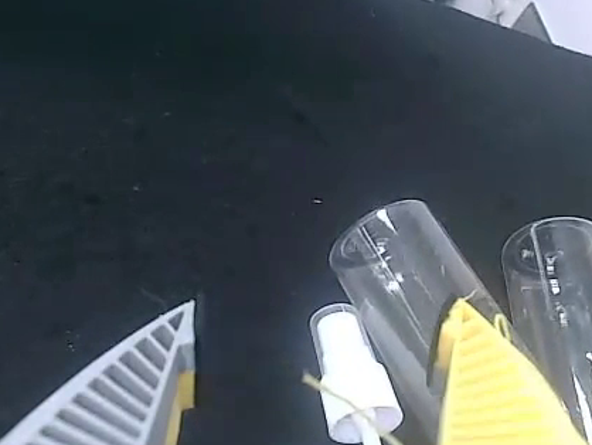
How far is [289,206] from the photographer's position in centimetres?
25.7

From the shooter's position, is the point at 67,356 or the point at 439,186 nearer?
the point at 67,356

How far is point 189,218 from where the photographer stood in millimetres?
236

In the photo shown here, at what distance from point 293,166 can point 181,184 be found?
0.171ft

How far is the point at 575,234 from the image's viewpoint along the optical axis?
253 millimetres

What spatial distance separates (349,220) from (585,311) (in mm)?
93

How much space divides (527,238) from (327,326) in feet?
0.33

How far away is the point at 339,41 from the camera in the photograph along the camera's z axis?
346 millimetres

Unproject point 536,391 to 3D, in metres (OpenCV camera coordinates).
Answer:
(0.040, 0.028, 0.108)

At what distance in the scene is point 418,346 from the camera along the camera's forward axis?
0.670 feet

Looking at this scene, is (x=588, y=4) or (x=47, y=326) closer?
(x=47, y=326)

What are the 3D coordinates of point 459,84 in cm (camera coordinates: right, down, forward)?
(9.0, -7.6, 36.1)

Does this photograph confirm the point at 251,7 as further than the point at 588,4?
No

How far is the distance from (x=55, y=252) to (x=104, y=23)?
0.13 m

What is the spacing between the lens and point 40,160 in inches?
8.99

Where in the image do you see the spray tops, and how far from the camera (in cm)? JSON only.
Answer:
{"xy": [351, 373], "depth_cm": 19.7}

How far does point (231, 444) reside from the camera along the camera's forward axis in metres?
0.19

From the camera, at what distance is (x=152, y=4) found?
31.0 cm
